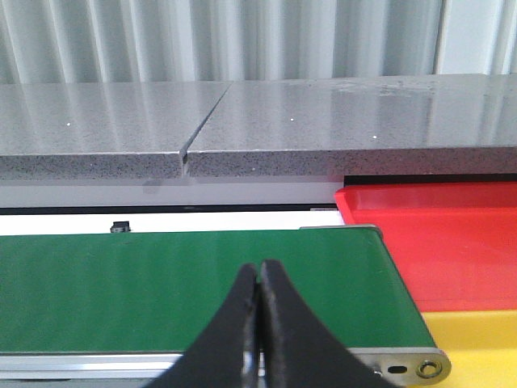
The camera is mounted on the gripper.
(1) Sliding the camera sideways to get the yellow tray located at x=478, y=339 out of the shot quickest, which way should it move, left or right?
Solution: left
(2) If the photo were mistakenly rotated 180 degrees and then flipped left-to-right, which side of centre would the red tray located at x=449, y=234 be on, right or left?
Solution: right
